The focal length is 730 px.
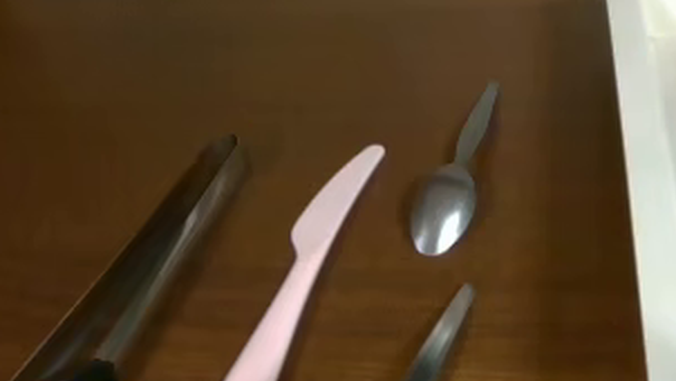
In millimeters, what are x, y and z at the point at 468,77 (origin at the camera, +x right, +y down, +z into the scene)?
(76, -65, 411)

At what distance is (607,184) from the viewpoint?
325 mm

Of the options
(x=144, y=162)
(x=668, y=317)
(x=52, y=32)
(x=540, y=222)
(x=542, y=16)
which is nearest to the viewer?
(x=668, y=317)

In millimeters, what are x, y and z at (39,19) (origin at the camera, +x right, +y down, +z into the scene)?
(-219, -129, 579)

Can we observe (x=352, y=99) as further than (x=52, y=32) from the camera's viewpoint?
No

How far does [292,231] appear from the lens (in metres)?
0.35

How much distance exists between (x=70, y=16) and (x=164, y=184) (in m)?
0.24

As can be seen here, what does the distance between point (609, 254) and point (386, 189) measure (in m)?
0.11

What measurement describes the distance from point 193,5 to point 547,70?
276mm

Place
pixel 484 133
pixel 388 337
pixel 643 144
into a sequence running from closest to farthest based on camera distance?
1. pixel 643 144
2. pixel 388 337
3. pixel 484 133

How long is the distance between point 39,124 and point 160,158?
3.84 inches

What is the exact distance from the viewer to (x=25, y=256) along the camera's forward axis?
379 millimetres

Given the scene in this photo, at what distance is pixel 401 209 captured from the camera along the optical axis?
34.4 centimetres

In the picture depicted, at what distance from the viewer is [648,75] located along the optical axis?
0.981ft

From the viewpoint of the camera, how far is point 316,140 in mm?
398

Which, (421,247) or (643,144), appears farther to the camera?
(421,247)

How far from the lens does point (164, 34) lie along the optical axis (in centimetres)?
52.4

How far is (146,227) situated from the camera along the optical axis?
0.36 meters

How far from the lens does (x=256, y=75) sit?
0.46 metres

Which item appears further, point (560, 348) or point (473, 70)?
point (473, 70)

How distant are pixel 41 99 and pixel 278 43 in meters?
0.15

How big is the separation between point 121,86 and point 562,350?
0.33m

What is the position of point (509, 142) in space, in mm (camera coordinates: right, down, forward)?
(88, -24, 362)
